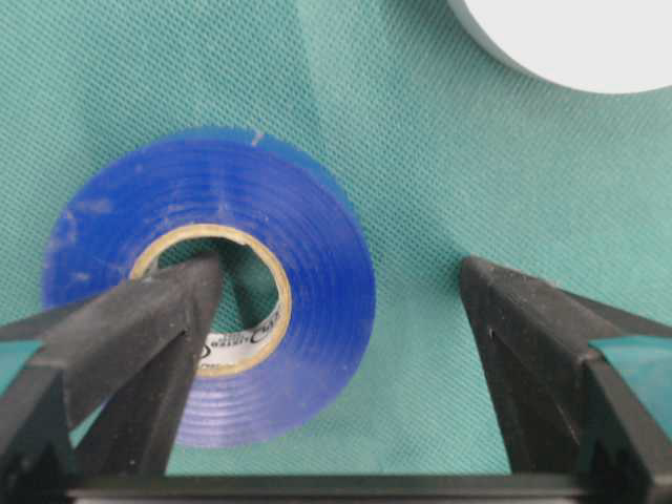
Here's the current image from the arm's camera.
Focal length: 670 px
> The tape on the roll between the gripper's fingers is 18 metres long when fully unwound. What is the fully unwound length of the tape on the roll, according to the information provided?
The fully unwound length of the tape is 18 metres.
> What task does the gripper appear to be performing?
Picking up a roll.
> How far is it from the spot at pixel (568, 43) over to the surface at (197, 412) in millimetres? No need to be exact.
roughly 114mm
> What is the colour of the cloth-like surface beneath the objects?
The surface is a teal green.
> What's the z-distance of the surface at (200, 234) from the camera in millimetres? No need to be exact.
roughly 143mm
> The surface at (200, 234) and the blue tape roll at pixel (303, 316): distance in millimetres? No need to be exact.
roughly 29mm
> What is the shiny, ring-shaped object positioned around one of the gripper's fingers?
It is a roll of tape.
